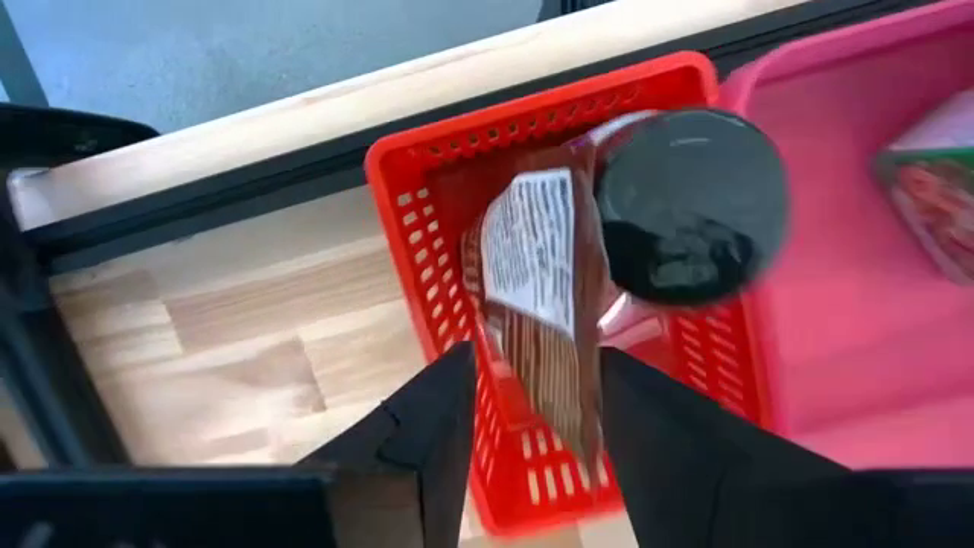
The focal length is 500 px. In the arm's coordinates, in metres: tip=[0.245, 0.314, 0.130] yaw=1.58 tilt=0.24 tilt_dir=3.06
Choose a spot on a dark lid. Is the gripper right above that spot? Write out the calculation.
Dark lid: pixel (693, 206)
Where the gripper would land: (527, 339)
Error right in the image ≈ 0.032 m
Error up in the image ≈ 0.035 m
Image right, in the arm's axes = (cos(yaw), sin(yaw)) = (cos(1.58), sin(1.58)) = (-0.009, 1.000)
Image up, in the arm's axes = (-sin(yaw), cos(yaw)) = (-1.000, -0.009)
Move = error right × image right + error up × image up = 0.032 × (-0.009, 1.000) + 0.035 × (-1.000, -0.009) = (-0.035, 0.032) m
Target = tip + move = (0.245, 0.314) + (-0.035, 0.032) = (0.210, 0.346) m
Distance to move = √((-0.035)² + 0.032²) = 0.047 m
Lined up (within 0.02 m)? 0.047 ≥ 0.02, so no
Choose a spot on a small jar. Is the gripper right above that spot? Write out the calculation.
Small jar: pixel (614, 256)
Where the gripper would land: (527, 339)
Error right in the image ≈ 0.016 m
Error up in the image ≈ 0.024 m
Image right, in the arm's axes = (cos(yaw), sin(yaw)) = (cos(1.58), sin(1.58)) = (-0.009, 1.000)
Image up, in the arm's axes = (-sin(yaw), cos(yaw)) = (-1.000, -0.009)
Move = error right × image right + error up × image up = 0.016 × (-0.009, 1.000) + 0.024 × (-1.000, -0.009) = (-0.024, 0.016) m
Target = tip + move = (0.245, 0.314) + (-0.024, 0.016) = (0.221, 0.330) m
Distance to move = √((-0.024)² + 0.016²) = 0.029 m
Lined up (within 0.02 m)? 0.029 ≥ 0.02, so no
